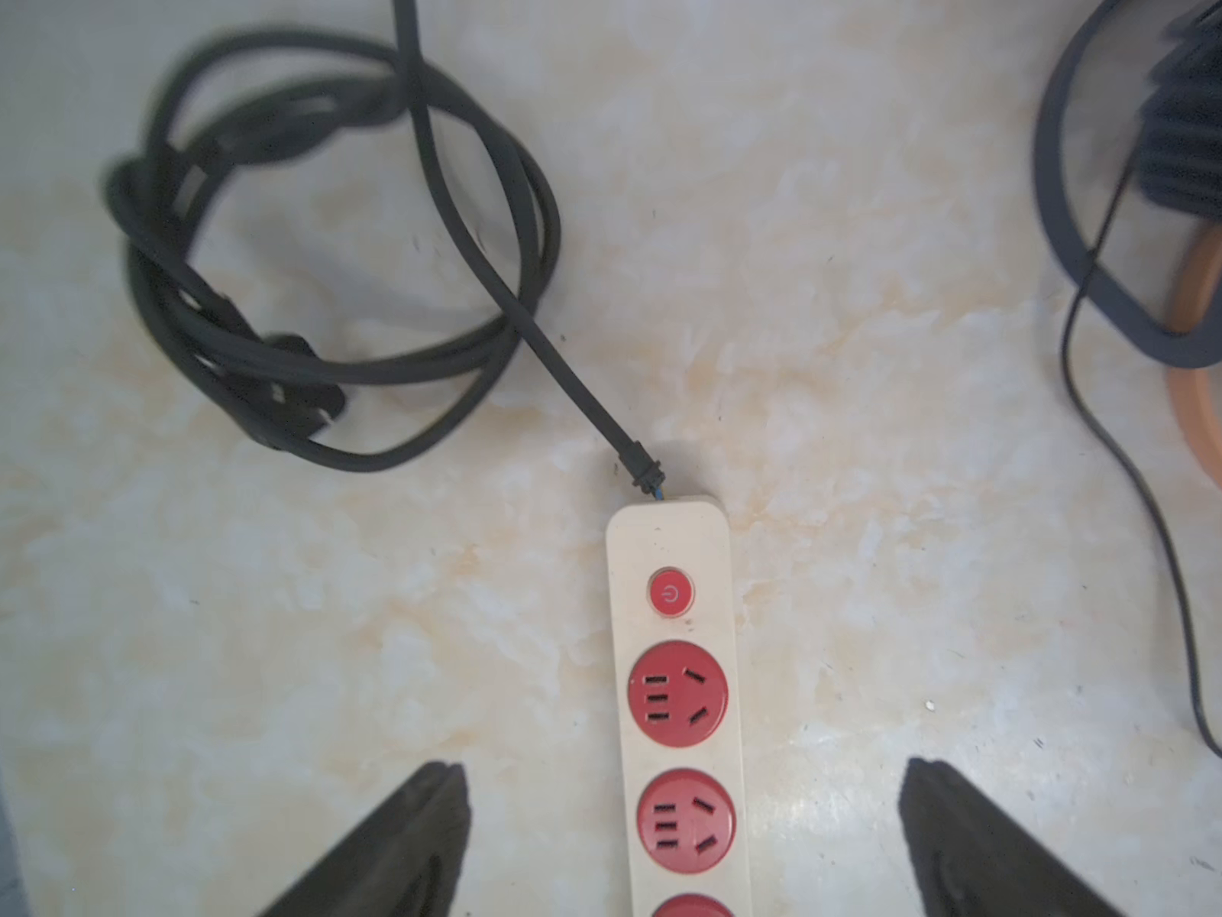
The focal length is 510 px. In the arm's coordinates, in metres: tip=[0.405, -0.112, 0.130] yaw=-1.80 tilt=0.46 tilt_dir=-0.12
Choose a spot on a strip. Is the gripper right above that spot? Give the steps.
Strip: pixel (676, 716)
Where the gripper would land: (681, 628)
Gap right in the image ≈ -0.001 m
Gap up in the image ≈ -0.029 m
Image right, in the arm's axes = (cos(yaw), sin(yaw)) = (cos(-1.80), sin(-1.80)) = (-0.227, -0.974)
Image up, in the arm's axes = (-sin(yaw), cos(yaw)) = (0.974, -0.227)
Move = gap right * image right + gap up * image up = -0.001 * (-0.227, -0.974) + (-0.029) * (0.974, -0.227) = (-0.028, 0.008) m
New position = tip + move = (0.405, -0.112) + (-0.028, 0.008) = (0.377, -0.104) m
Length of the move = sqrt((-0.028)^2 + 0.008^2) = 0.029 m
Lined up (within 0.02 m)? 0.029 >= 0.02, so no
